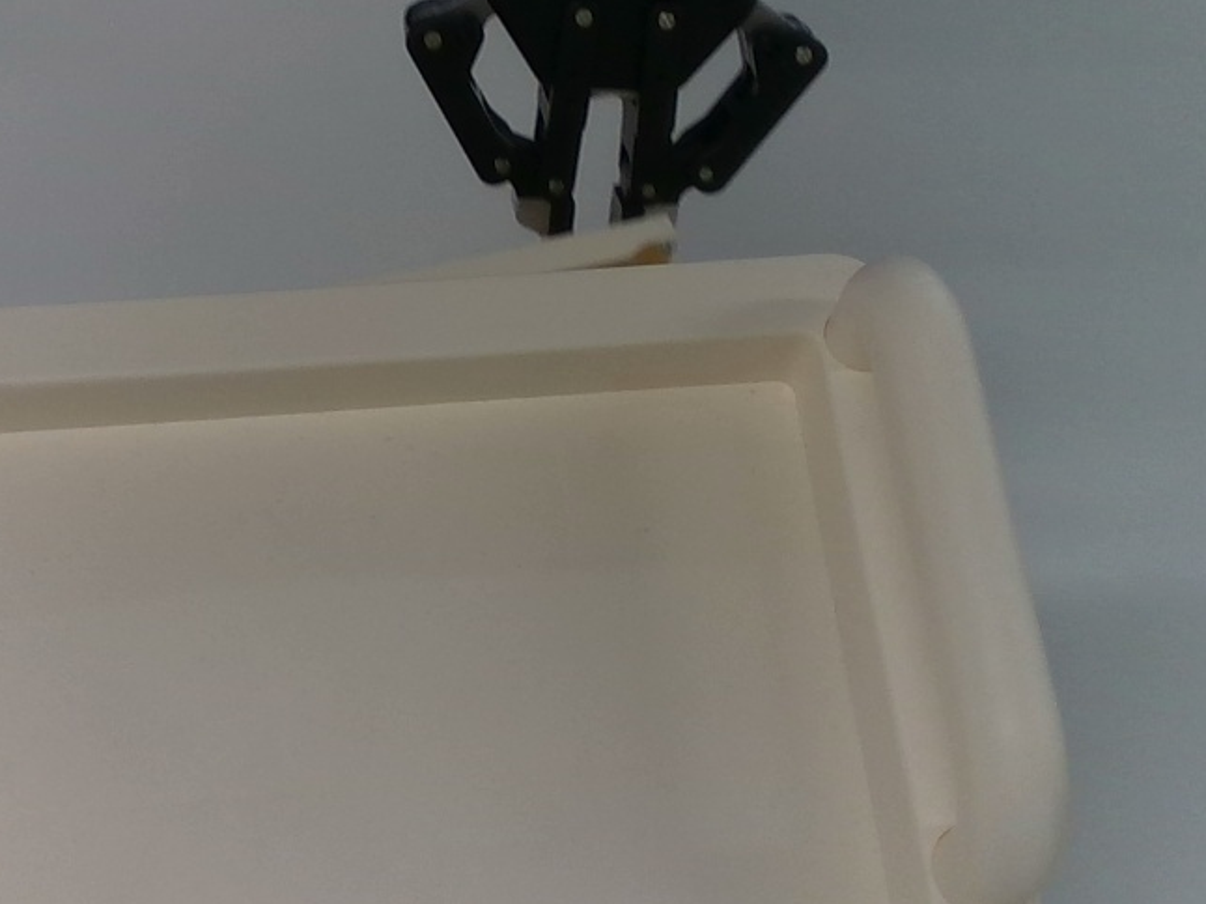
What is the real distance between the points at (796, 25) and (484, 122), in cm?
10.3
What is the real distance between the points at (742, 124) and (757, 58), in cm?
2.1
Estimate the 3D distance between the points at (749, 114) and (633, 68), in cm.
4.0
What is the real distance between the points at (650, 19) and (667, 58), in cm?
1.4
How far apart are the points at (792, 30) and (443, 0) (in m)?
0.109
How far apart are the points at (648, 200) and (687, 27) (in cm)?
6.0
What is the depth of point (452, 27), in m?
0.510
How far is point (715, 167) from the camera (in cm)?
52.8
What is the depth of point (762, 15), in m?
0.513
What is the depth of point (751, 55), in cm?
51.9
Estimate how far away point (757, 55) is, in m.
0.519
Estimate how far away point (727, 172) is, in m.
0.529
